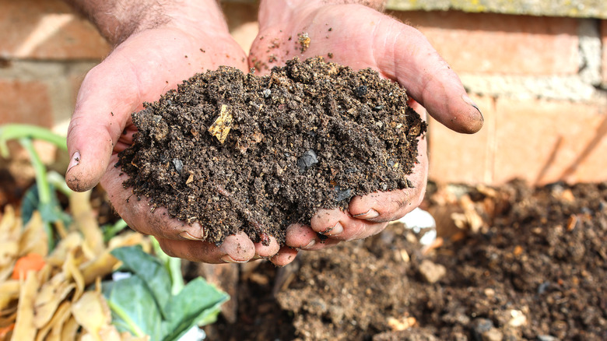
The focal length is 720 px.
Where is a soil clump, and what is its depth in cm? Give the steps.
Pixel: (271, 146)
Endpoints: (117, 165), (425, 123)
Apparent size = √((425 − 117)² + (165 − 123)²) = 311 px
Real size ≈ 17.0 cm
Distance = focal length × real size / apparent size = 720 × 17.0 / 311 = 39.4 cm
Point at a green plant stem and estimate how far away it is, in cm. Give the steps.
Pixel: (40, 184)
Endpoints: (28, 138), (54, 247)
Apparent size = √((54 − 28)² + (247 − 138)²) = 112 px
Real size ≈ 9.2 cm
Distance = focal length × real size / apparent size = 720 × 9.2 / 112 = 59.1 cm
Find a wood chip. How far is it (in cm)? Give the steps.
Pixel: (222, 124)
Endpoints: (218, 139), (227, 106)
Apparent size = √((227 − 218)² + (139 − 106)²) = 34 px
Real size ≈ 1.9 cm
Distance = focal length × real size / apparent size = 720 × 1.9 / 34 = 40.2 cm
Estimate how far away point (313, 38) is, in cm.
45.6
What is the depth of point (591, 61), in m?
0.62
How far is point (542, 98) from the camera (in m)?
0.63
